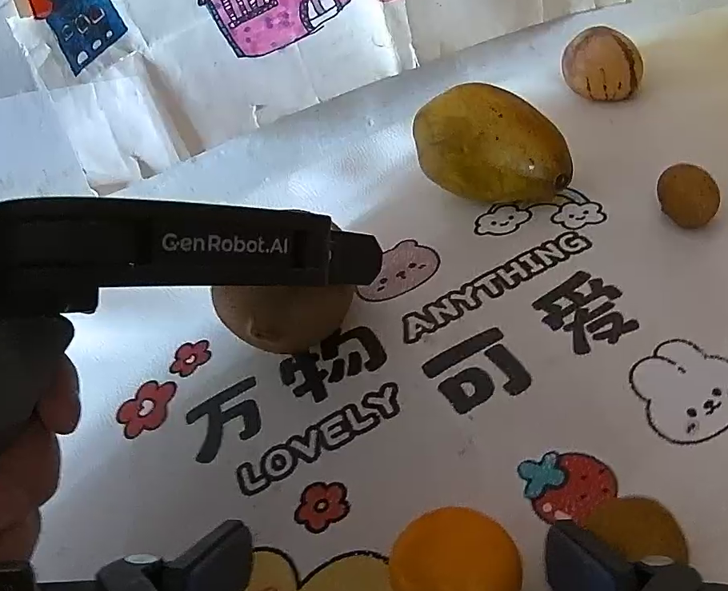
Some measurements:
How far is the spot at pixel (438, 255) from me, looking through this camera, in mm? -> 261 millimetres, roughly.
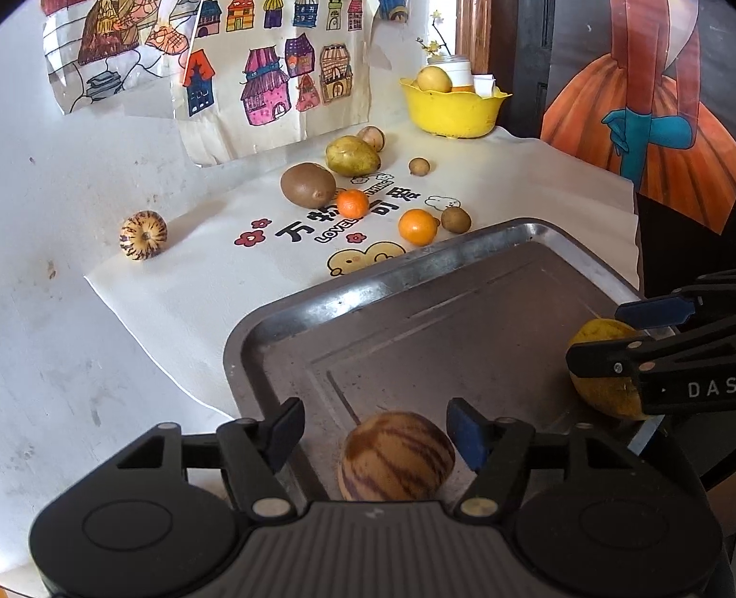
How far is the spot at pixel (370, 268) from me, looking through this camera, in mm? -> 247 millimetres, roughly.
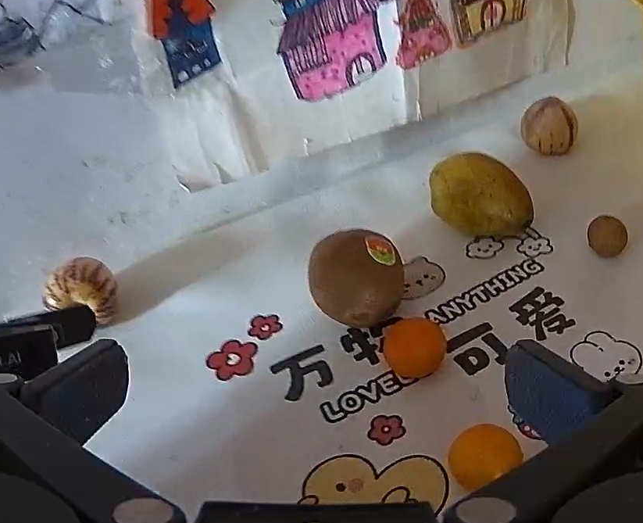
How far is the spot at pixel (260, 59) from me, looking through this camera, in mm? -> 389 millimetres, roughly.
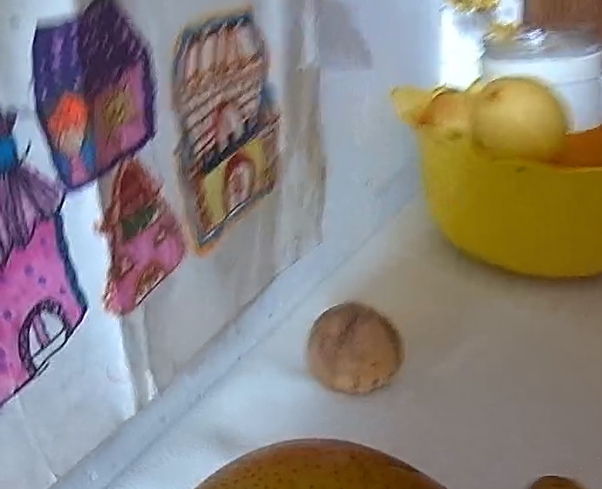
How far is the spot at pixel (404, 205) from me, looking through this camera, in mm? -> 514 millimetres, roughly.
